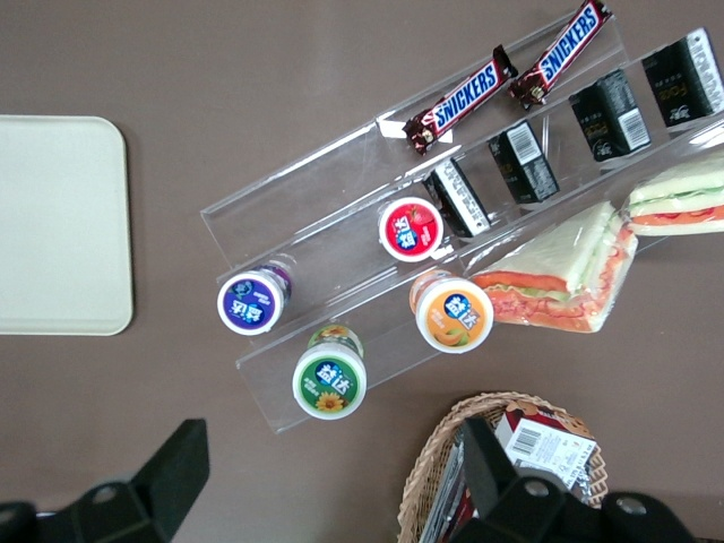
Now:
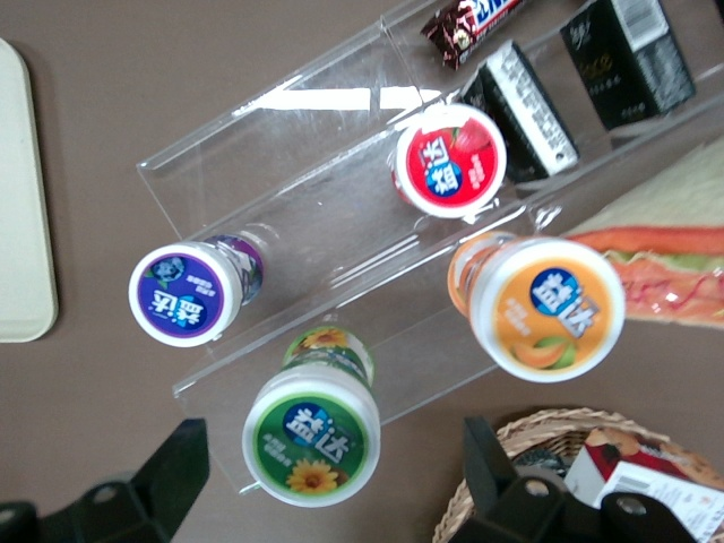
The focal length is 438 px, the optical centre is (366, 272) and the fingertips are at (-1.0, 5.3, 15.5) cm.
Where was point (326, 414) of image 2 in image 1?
[338, 367]
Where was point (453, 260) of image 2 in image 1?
[412, 286]
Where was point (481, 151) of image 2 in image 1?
[428, 224]
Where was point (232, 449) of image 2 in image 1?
[271, 402]
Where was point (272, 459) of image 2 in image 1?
[308, 392]
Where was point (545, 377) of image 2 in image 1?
[452, 350]
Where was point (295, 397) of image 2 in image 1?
[322, 358]
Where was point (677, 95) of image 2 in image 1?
[547, 191]
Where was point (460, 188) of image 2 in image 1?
[416, 245]
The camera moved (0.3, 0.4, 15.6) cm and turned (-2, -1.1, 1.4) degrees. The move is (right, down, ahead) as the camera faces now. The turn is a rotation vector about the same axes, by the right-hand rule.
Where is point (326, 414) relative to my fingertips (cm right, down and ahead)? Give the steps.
Same point in image 1: (338, 367)
Lens distortion: small
Corrected for the turn = (338, 367) rotated by (2, 1.1, -1.4) degrees = (349, 352)
Disparity in y = 352 - 414 = -62 px
Pixels from centre = 352 - 272 = 80 px
Depth = (focal length × move down - pixels from centre × move ahead) / disparity = (438 × 0.4 - 80 × 15.6) / (-62) = (175.2 - 1248) / (-62) = -1072.8 / (-62) = 17.3 cm
Right of the camera = (x - centre x) × depth / focal length = (326 - 366) × 17.3 / 438 = -1.6 cm
Down from the camera = (y - centre y) × depth / focal length = (414 - 272) × 17.3 / 438 = 5.6 cm
Offset = (right, down, depth) - fingertips = (-1.6, 5.6, 17.3) - (-1.0, 5.3, 15.5) = (-0.6, 0.3, 1.8) cm
Between the fingers? no
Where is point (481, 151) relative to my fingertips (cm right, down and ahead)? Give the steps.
Same point in image 1: (428, 224)
Lens distortion: small
Corrected for the turn = (428, 224) rotated by (2, 1.1, -1.4) degrees = (436, 207)
Disparity in y = 207 - 151 = 56 px
Pixels from centre = 207 - 272 = -65 px
Depth = (focal length × move down - pixels from centre × move ahead) / disparity = (438 × 0.4 - (-65) × 15.6) / 56 = (175.2 - (-1014)) / 56 = 1189.2 / 56 = 21.2 cm
Right of the camera = (x - centre x) × depth / focal length = (481 - 366) × 21.2 / 438 = 5.6 cm
Down from the camera = (y - centre y) × depth / focal length = (151 - 272) × 21.2 / 438 = -5.9 cm
Offset = (right, down, depth) - fingertips = (5.6, -5.9, 21.2) - (-1.0, 5.3, 15.5) = (6.6, -11.2, 5.7) cm
Between the fingers? no
